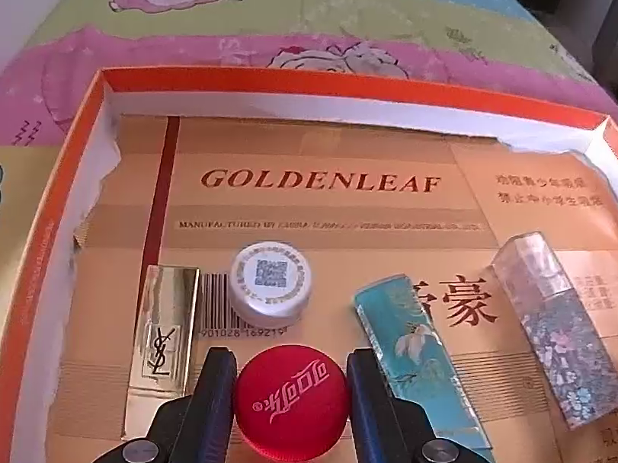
Q1. If the two were slid sideways, each keeping its distance from the camera, until they overlapped in the picture, which of the red cap at (292,400) or the white cap at (271,273) would be partly hidden?
A1. The white cap.

Q2. To drag a selection box from the center of the white cap at (271,273) to the center of the red cap at (292,400) in top-origin pixel coordinates, would the y displacement be negative or positive?
A2. Positive.

Q3. Cropping away the upper part of the picture bit by bit, which of the red cap at (292,400) or the white cap at (271,273) is the last to remain?
A3. The red cap.

